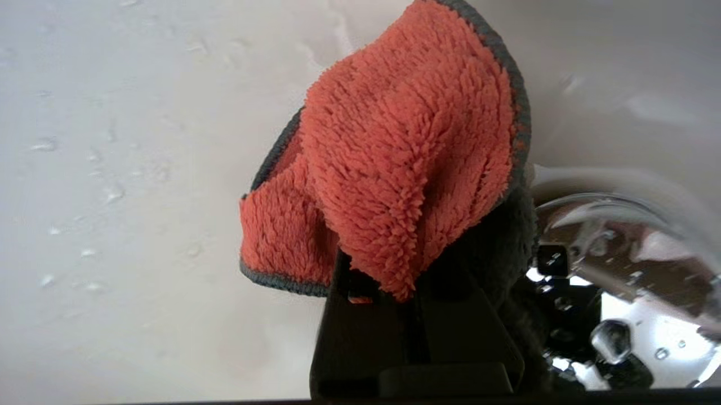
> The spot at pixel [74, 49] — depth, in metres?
0.144
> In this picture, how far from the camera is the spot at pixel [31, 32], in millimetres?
143
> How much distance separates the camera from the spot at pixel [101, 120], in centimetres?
14.7
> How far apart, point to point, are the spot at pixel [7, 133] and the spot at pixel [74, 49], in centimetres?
4.9
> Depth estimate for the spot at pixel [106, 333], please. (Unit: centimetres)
15.6
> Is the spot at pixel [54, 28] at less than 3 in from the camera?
No
